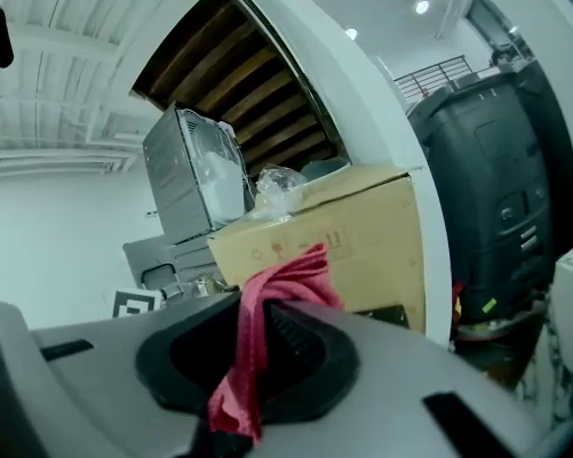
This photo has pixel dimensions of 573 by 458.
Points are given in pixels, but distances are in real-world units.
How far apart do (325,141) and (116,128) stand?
2541 mm

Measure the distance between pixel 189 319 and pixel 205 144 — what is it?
1087 millimetres

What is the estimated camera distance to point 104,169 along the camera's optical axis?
1473 millimetres

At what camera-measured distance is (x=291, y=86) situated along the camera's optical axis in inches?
53.50

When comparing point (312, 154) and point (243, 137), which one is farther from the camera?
point (312, 154)

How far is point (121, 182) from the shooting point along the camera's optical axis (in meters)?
1.75

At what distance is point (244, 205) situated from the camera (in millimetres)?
1038

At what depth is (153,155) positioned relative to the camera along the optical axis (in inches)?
34.61

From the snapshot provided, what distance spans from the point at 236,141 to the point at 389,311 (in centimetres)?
136.6

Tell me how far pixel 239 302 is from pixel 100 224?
264.7cm

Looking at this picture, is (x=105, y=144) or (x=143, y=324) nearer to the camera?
(x=143, y=324)

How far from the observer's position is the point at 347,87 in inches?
20.08

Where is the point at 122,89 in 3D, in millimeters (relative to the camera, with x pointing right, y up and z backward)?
(-1375, 1205, -792)

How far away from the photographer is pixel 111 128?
114.1 cm

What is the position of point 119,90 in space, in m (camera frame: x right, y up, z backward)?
(-1.401, 1.191, -0.776)

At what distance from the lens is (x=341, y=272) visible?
35.5 centimetres

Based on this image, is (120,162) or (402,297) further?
(120,162)
